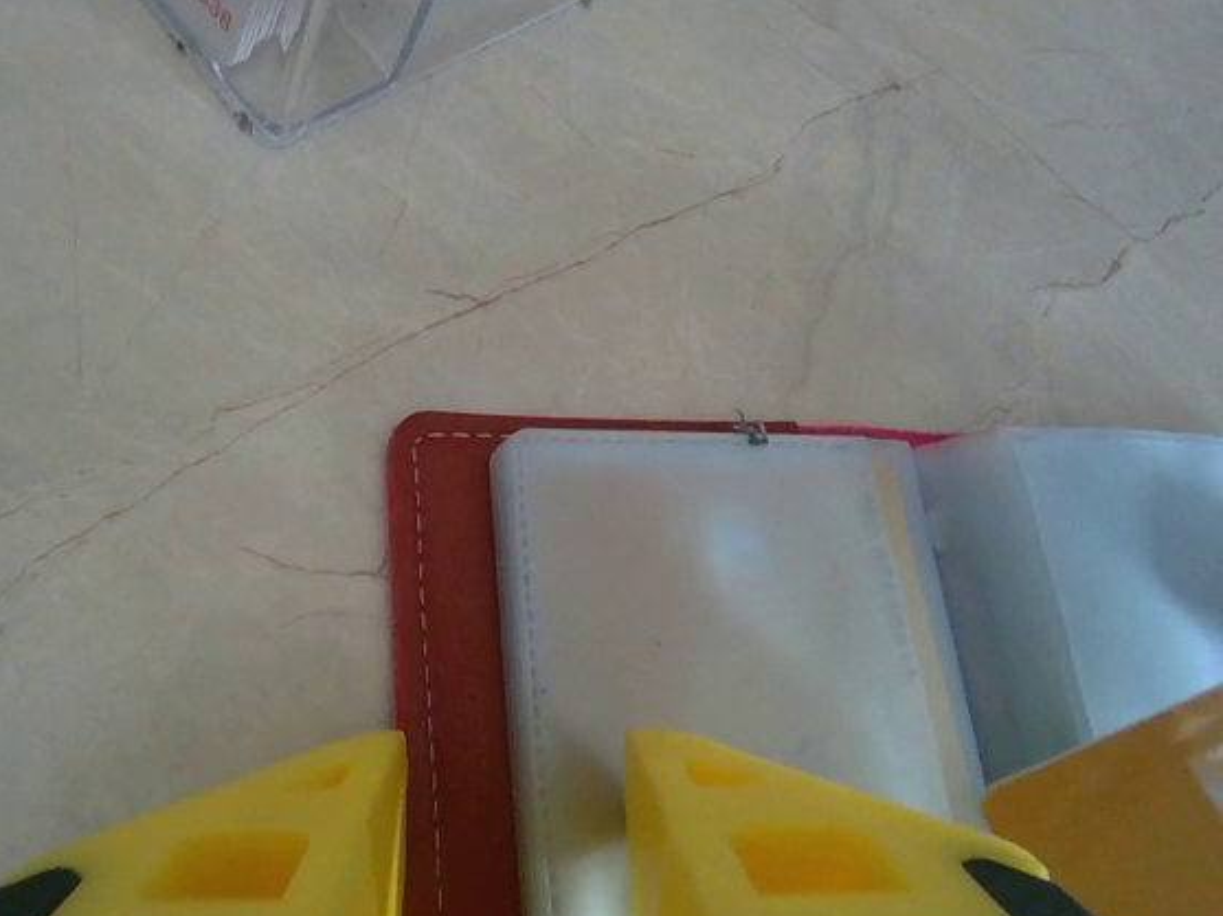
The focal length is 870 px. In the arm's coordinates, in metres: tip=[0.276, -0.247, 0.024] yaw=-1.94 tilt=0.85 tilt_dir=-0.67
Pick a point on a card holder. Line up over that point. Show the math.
Card holder: pixel (453, 649)
Going straight down, the gripper lands at: (504, 778)
Error right in the image ≈ -0.005 m
Error up in the image ≈ 0.014 m
Image right, in the arm's axes = (cos(yaw), sin(yaw)) = (cos(-1.94), sin(-1.94)) = (-0.361, -0.933)
Image up, in the arm's axes = (-sin(yaw), cos(yaw)) = (0.933, -0.361)
Move = error right × image right + error up × image up = -0.005 × (-0.361, -0.933) + 0.014 × (0.933, -0.361) = (0.015, 0.000) m
Target = tip + move = (0.276, -0.247) + (0.015, 0.000) = (0.291, -0.247) m
Length of the move = √(0.015² + 0.000²) = 0.015 m
Already lined up (within 0.02 m)? 0.015 < 0.02, so yes
